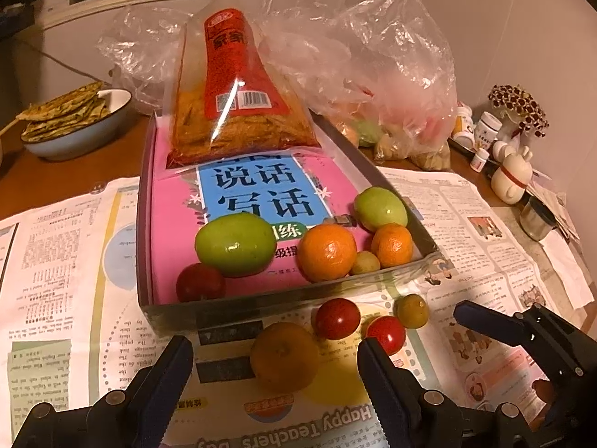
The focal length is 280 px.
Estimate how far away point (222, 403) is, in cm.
15.4
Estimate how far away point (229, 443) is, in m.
0.14
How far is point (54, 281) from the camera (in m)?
0.18
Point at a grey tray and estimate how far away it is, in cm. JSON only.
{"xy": [284, 295], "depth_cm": 16.9}
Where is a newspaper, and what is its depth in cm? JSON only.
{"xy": [54, 273], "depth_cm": 18.5}
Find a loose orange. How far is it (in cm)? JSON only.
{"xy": [284, 362], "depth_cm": 14.5}
